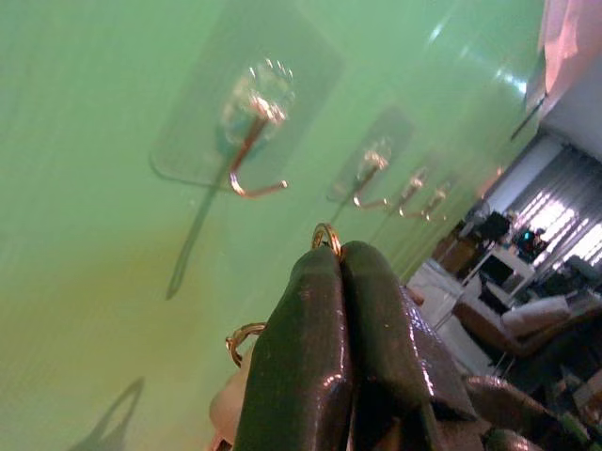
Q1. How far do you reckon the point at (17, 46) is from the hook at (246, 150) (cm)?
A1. 6.8 centimetres

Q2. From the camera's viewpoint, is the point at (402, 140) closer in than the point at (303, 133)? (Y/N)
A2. N

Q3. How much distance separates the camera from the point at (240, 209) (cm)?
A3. 14.9 centimetres

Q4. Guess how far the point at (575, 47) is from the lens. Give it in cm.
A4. 36.9 centimetres

